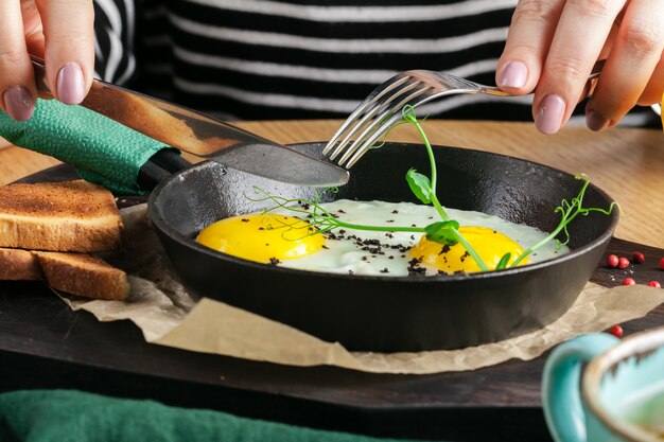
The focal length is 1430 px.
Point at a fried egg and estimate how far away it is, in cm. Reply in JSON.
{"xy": [372, 244], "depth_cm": 57.1}
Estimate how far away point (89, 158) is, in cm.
64.8
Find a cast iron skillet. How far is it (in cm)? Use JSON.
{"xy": [390, 296], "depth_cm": 49.5}
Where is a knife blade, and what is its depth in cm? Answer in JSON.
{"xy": [202, 134], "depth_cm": 56.6}
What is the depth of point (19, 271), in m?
0.556
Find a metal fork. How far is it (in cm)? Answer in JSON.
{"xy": [392, 105], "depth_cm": 59.3}
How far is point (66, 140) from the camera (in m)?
0.649
